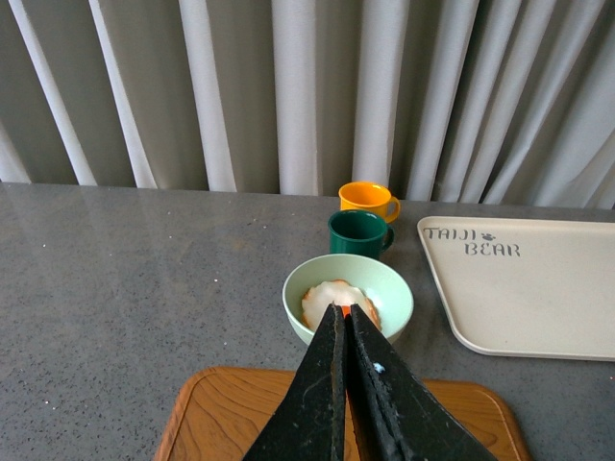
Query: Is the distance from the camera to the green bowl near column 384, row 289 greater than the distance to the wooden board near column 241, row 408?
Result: yep
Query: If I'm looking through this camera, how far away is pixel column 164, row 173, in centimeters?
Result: 68.3cm
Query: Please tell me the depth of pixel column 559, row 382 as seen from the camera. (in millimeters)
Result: 368mm
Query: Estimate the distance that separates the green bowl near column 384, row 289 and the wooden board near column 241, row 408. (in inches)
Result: 7.6in
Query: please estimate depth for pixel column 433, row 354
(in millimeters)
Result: 391mm
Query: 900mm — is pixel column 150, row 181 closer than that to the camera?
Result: yep
